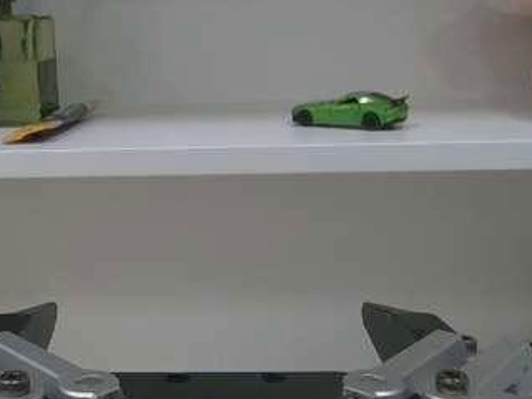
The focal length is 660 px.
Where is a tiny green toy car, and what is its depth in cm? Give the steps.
Location: (361, 110)
Edges: (293, 111), (408, 111)
Size in pixels = 408 − 293 = 115 px
Real size ≈ 7.9 cm
Depth = focal length × real size ÷ size in pixels = 660 × 7.9 ÷ 115 = 45.3 cm
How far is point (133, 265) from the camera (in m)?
0.684
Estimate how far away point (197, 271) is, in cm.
68.0
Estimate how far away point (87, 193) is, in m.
0.672
